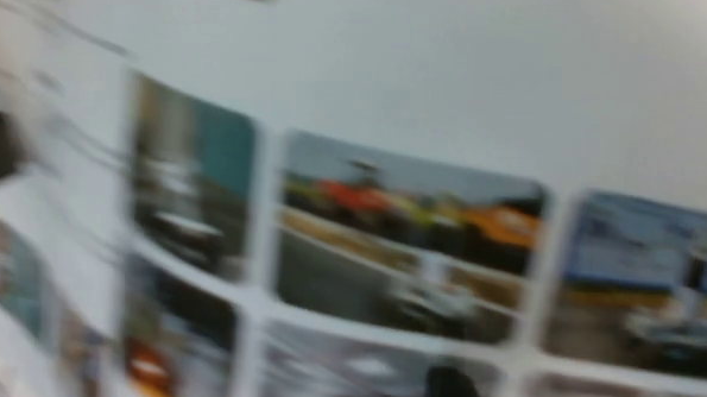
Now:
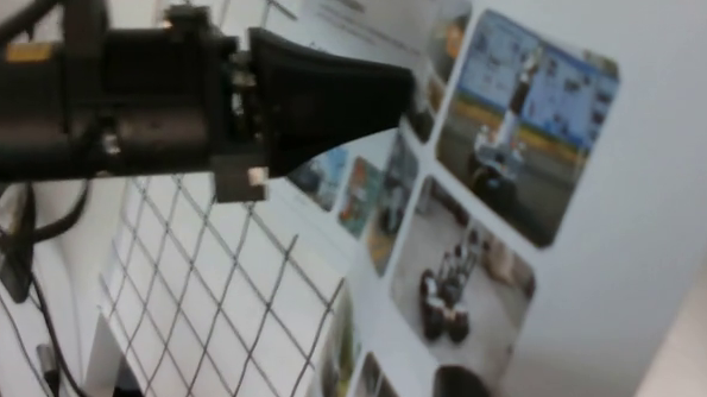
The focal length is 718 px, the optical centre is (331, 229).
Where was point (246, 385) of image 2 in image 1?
out of view
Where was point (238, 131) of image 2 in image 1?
out of view
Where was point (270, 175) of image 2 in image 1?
out of view
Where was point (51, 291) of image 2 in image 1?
out of view
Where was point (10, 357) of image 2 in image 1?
out of view
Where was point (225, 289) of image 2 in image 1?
out of view
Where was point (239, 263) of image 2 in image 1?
out of view
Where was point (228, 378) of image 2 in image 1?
out of view
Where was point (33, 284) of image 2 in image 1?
out of view
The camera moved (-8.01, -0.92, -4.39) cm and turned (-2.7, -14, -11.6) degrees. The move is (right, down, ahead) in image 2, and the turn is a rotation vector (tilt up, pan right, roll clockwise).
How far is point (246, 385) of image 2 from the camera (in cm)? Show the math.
In image 1: out of view, so can't triangulate
Depth by eye ≈ 47.4 cm
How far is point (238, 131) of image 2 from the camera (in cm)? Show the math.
In image 1: out of view, so can't triangulate
Depth by eye ≈ 30.9 cm
